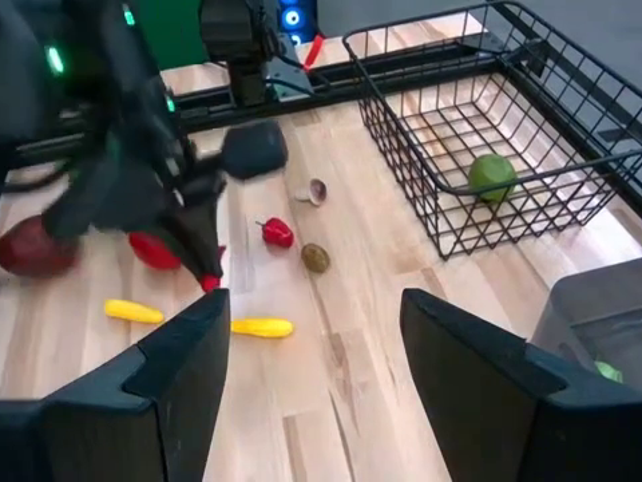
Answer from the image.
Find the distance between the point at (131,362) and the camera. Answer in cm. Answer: Close to 6.7cm.
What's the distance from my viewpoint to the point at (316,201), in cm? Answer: The depth is 50.2cm.
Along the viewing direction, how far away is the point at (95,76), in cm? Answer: 24.0cm or so.
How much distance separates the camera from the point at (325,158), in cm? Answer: I'd say 55.9cm.
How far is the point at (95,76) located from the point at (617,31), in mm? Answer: ~2819mm
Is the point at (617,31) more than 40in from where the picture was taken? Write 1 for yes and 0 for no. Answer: 1
